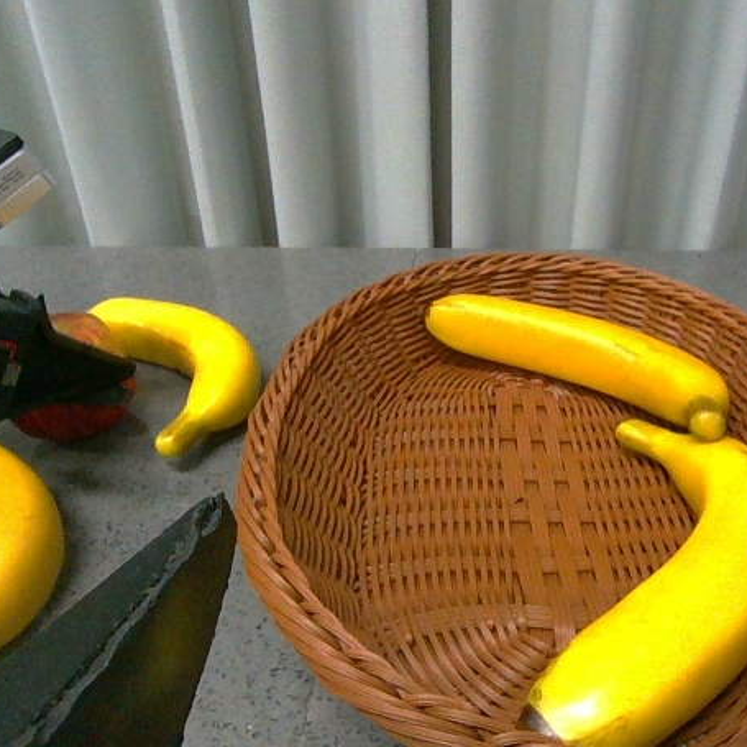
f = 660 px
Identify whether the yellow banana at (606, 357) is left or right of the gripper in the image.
right

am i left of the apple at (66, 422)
no

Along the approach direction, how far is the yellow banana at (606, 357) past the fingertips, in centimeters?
24.6 centimeters

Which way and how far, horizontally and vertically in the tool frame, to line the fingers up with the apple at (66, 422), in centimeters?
left by 20.6 centimeters and down by 13.9 centimeters

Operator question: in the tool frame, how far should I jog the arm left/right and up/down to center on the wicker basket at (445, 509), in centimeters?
right by 0.1 centimeters and down by 14.9 centimeters

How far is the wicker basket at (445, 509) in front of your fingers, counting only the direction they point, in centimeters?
16.0 centimeters

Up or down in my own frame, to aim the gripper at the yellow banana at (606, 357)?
down

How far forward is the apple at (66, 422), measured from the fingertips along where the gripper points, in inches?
8.5 inches

